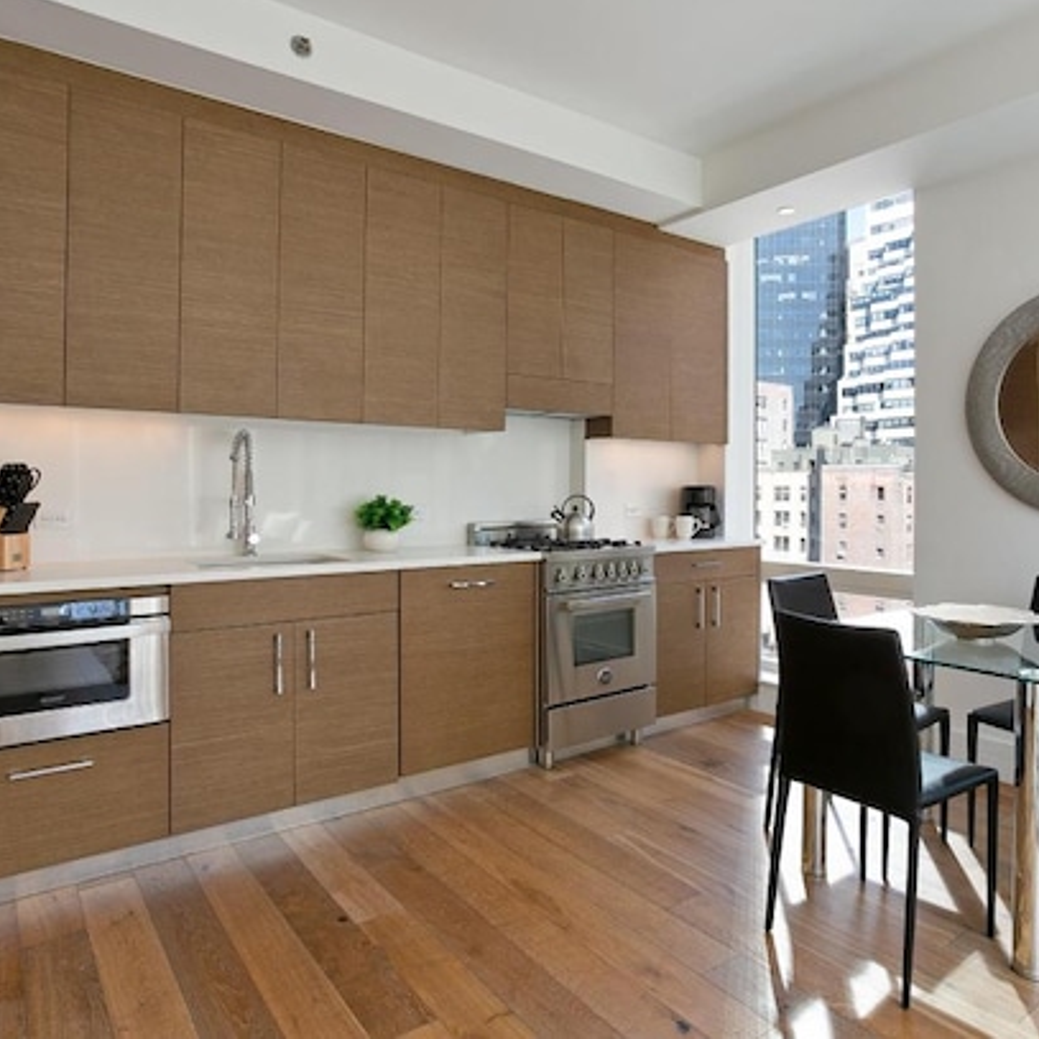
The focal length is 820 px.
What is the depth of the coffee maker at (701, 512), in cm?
491.4
